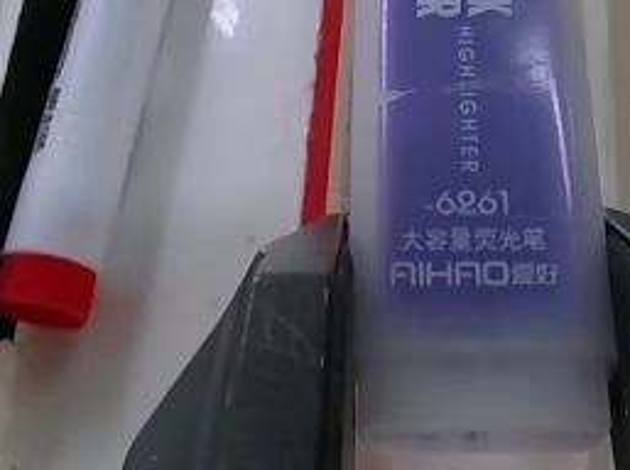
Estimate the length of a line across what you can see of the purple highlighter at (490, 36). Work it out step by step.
Actual size ~ 2.4 cm
Edges: (355, 42), (578, 33)
Size in the image = sqrt((578 - 355)**2 + (42 - 33)**2) = 223 px
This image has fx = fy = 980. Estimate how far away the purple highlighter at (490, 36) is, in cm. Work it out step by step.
Distance = focal length * actual size / size in the image = 980 * 2.4 / 223 = 10.5 cm
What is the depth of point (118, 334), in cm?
13.7
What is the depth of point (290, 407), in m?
0.072
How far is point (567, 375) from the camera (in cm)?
8.7
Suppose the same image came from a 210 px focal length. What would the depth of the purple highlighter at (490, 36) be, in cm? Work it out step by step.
Distance = focal length * actual size / size in the image = 210 * 2.4 / 223 = 2.3 cm
